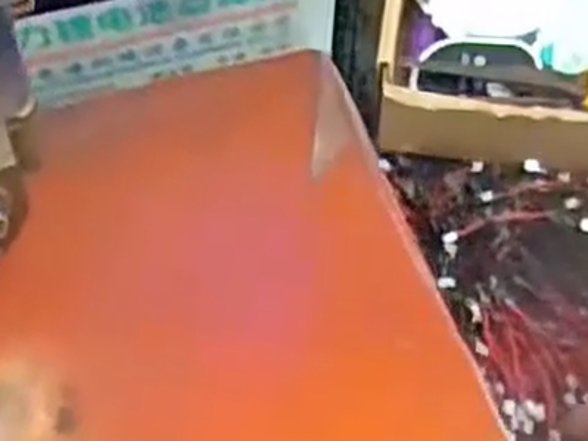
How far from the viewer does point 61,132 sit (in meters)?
0.355

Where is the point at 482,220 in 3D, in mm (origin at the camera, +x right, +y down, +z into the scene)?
(81, 0, 473)

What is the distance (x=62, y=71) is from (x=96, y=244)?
0.106 meters

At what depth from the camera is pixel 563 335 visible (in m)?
0.442

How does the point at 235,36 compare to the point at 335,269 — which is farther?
the point at 235,36

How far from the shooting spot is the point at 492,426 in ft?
0.978

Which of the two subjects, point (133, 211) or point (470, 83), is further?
point (470, 83)

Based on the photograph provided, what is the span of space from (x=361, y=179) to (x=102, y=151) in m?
0.081

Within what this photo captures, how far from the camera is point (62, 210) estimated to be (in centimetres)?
33.4

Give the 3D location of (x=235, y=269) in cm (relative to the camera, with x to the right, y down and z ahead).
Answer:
(-1.7, 1.4, 32.8)

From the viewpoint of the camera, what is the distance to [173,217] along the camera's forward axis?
337 mm

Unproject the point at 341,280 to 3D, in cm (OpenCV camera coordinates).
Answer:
(1.4, 1.8, 32.5)

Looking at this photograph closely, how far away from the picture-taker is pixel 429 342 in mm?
310

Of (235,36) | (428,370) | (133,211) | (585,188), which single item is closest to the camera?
(428,370)

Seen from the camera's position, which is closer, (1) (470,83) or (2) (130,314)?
(2) (130,314)

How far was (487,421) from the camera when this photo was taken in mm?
298

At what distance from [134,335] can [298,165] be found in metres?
0.075

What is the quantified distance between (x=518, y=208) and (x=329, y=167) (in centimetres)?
15.8

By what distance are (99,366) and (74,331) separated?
0.013 m

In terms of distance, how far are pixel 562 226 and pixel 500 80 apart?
72 mm

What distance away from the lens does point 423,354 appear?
0.308 meters

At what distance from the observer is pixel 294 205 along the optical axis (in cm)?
34.0

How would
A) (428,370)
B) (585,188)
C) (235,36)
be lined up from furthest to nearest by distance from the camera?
(585,188) > (235,36) > (428,370)
